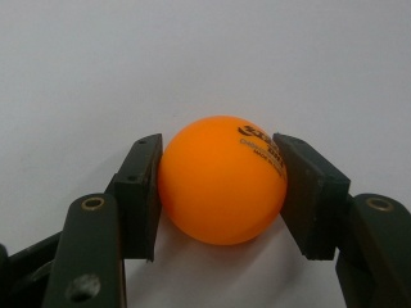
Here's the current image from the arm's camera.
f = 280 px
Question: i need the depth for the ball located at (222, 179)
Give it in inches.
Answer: Approximately 2.6 inches.

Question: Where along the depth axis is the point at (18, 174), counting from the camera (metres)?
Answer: Around 0.111 metres.

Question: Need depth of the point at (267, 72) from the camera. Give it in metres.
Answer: Maybe 0.143 metres.

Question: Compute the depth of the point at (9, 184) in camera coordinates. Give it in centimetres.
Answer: I'd say 10.9 centimetres.

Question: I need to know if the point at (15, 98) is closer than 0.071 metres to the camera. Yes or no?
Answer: No

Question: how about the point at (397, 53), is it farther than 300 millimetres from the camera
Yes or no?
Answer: No

